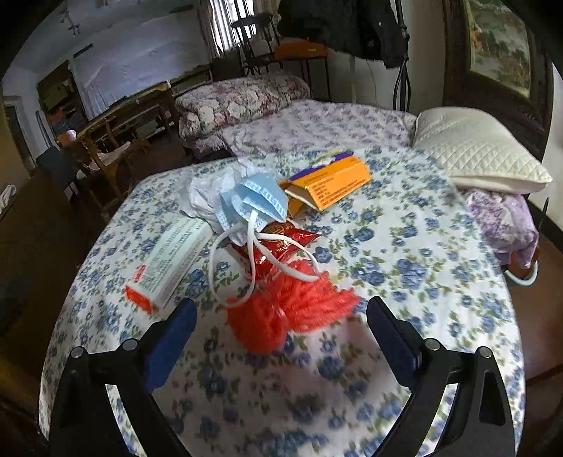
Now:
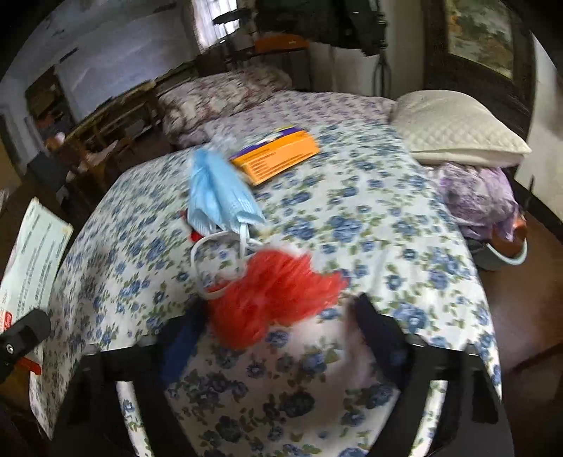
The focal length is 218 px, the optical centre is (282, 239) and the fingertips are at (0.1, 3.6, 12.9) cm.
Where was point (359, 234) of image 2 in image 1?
[425, 280]
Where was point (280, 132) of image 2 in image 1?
[334, 156]
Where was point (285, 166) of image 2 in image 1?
[341, 195]
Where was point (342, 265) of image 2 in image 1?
[412, 312]
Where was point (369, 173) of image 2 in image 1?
[424, 210]
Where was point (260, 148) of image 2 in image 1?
[317, 171]
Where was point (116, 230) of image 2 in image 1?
[141, 250]
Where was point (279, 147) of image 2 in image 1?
[336, 172]
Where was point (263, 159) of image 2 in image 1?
[322, 184]
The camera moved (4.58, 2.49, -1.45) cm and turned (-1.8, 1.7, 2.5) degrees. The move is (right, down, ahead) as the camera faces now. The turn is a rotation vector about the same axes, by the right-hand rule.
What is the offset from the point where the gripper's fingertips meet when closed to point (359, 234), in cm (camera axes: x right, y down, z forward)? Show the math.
In image 1: (425, 280)
Lens distortion: too large to triangulate
Depth by eye ≈ 15.0 cm
Right of the camera ≈ 5.5 cm
Down from the camera ≈ -0.4 cm
From the fingertips = (right, down, depth) − fingertips = (5.5, -0.4, 15.0) − (0.1, 3.6, 12.9) = (5.4, -4.0, 2.1) cm
Between the fingers? no
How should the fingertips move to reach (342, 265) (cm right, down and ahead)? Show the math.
In image 1: (412, 312)
Lens distortion: too large to triangulate
Depth by eye ≈ 13.7 cm
Right of the camera = (x − centre x) × depth / focal length = (342 − 282) × 13.7 / 218 = 3.8 cm
Down from the camera = (y − centre y) × depth / focal length = (265 − 239) × 13.7 / 218 = 1.6 cm
From the fingertips = (right, down, depth) − fingertips = (3.8, 1.6, 13.7) − (0.1, 3.6, 12.9) = (3.7, -2.0, 0.8) cm
Between the fingers? maybe
